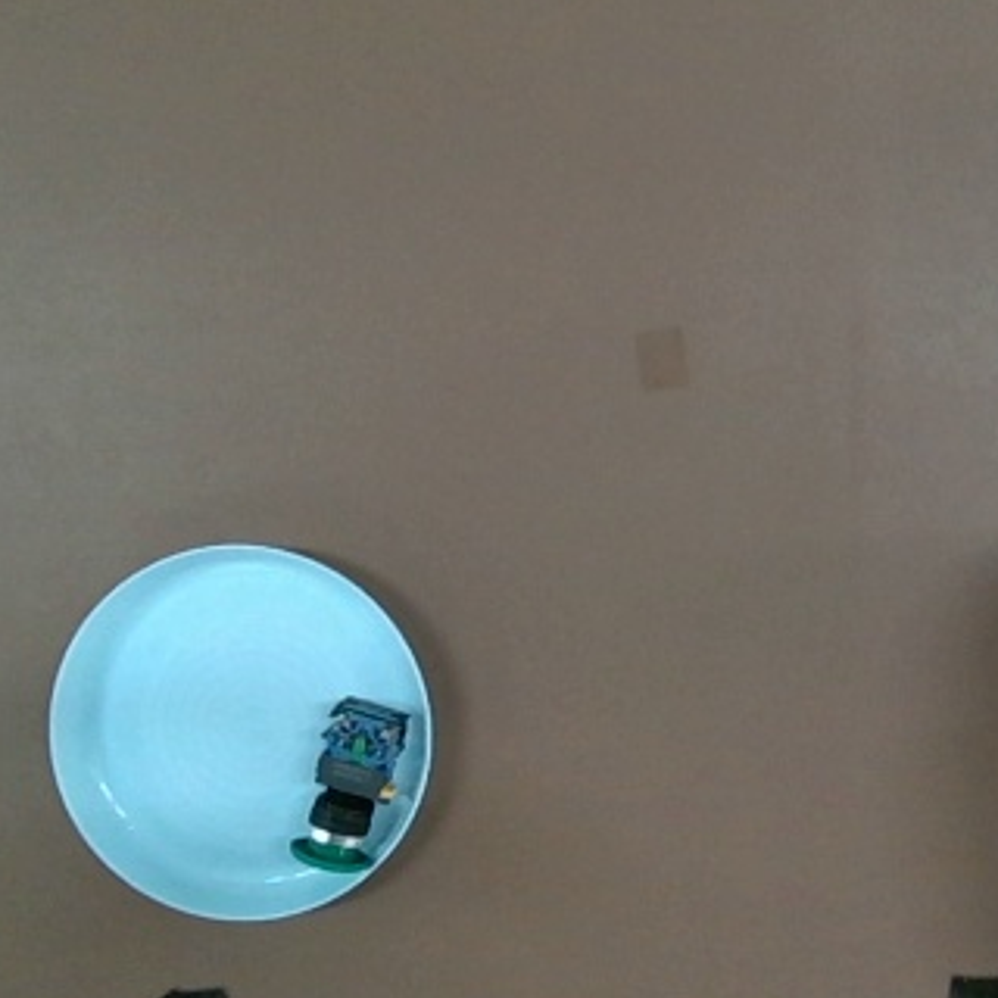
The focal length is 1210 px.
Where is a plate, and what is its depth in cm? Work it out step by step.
Location: (204, 675)
Edges: (51, 732), (428, 732)
Span in pixels = 428 − 51 = 377 px
Physical span ≈ 18.4 cm
Distance = focal length × physical span / span in pixels = 1210 × 18.4 / 377 = 59.1 cm
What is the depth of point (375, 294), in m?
0.589
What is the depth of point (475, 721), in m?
0.603
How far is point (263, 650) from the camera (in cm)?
59.7
